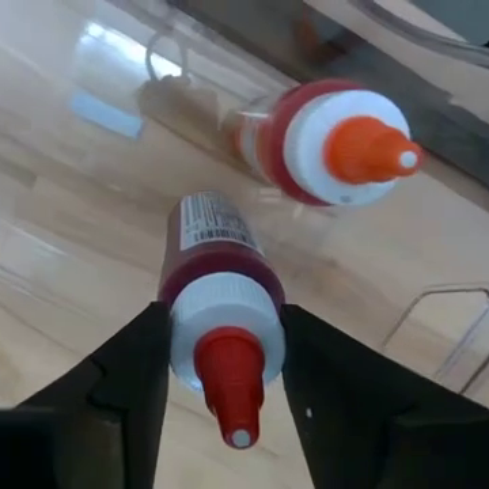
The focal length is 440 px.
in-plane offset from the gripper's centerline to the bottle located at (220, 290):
Left 0 centimetres, up 1 centimetre
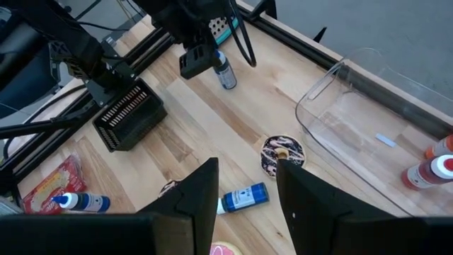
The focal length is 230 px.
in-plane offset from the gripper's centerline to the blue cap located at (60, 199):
Left 31 centimetres, down 21 centimetres
